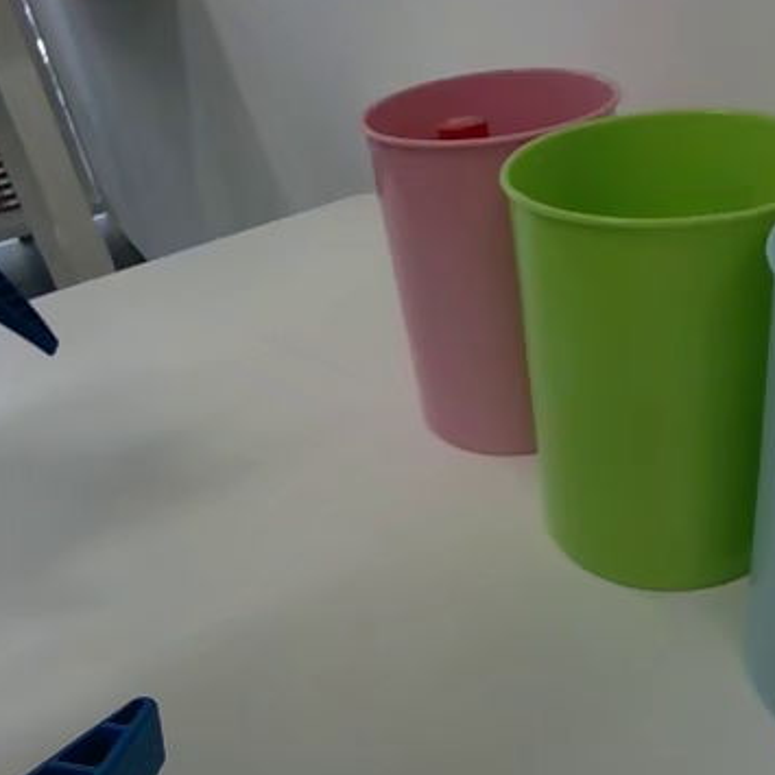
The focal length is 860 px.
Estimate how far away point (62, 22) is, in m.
2.43
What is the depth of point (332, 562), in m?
0.54
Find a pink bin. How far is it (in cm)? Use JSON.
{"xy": [435, 167], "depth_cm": 48.8}
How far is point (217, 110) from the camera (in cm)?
158.5
